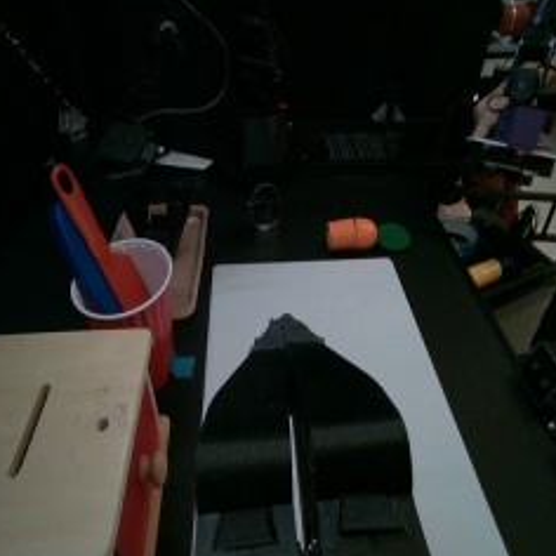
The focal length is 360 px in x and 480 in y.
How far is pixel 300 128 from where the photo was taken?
2.825 ft

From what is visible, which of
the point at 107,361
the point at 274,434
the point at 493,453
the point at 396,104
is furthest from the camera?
the point at 396,104

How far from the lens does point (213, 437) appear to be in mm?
85

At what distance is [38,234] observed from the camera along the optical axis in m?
0.610

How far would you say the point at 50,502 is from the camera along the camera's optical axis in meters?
0.216

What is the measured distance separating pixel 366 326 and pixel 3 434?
0.378 meters

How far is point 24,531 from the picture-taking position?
0.676 feet

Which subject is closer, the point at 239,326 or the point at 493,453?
the point at 493,453

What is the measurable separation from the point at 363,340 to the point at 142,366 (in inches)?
10.71

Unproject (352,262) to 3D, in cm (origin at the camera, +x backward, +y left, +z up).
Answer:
(-55.5, -11.3, 1.8)

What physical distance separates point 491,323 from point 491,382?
83 mm

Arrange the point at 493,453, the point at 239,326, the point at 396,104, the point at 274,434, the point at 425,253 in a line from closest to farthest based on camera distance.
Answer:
the point at 274,434 → the point at 493,453 → the point at 239,326 → the point at 425,253 → the point at 396,104

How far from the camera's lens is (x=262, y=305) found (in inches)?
19.50

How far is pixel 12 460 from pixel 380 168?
0.693m

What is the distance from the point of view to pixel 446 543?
304 mm

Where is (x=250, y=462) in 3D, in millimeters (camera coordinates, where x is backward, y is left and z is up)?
(-76, 6, -29)

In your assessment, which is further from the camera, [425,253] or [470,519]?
[425,253]

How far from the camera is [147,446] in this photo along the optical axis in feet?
0.971

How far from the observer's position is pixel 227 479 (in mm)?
74

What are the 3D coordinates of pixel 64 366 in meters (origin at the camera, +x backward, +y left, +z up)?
(-0.282, 0.168, -0.052)

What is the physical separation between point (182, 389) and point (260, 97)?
16.72 inches

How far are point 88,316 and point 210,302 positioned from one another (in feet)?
0.603

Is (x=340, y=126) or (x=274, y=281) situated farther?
(x=340, y=126)
